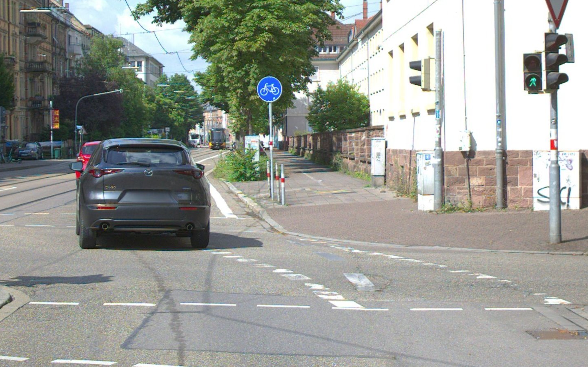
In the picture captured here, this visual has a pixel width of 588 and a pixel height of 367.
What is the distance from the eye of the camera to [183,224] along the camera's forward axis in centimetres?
1833

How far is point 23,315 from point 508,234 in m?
11.2

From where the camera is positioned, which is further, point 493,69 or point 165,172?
point 493,69

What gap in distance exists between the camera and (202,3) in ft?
203

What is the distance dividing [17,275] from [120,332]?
169 inches

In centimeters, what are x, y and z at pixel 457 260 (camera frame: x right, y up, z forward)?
(208, -98, 1786)

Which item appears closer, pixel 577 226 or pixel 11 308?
pixel 11 308

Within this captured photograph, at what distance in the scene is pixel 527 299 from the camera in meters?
13.7

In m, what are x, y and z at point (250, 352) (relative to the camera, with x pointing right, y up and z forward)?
(-0.32, -1.23, 10.26)

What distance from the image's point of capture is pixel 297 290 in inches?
561

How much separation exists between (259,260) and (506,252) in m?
4.23

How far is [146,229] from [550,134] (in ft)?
29.8

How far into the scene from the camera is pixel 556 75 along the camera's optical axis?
19.7 meters

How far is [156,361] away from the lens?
9774 millimetres

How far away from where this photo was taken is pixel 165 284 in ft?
47.4

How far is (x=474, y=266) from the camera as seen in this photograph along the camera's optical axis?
55.8 feet

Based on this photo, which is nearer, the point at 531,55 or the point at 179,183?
the point at 179,183

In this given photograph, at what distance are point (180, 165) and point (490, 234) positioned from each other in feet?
18.8

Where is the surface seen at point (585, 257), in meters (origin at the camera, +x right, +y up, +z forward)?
(3.86, -0.98, 18.59)

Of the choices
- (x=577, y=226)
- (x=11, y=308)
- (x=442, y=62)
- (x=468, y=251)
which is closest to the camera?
(x=11, y=308)

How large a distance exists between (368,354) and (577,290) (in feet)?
14.9

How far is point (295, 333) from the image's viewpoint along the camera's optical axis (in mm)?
11187

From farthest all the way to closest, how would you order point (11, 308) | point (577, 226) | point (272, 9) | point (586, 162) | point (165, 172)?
point (272, 9) → point (586, 162) → point (577, 226) → point (165, 172) → point (11, 308)
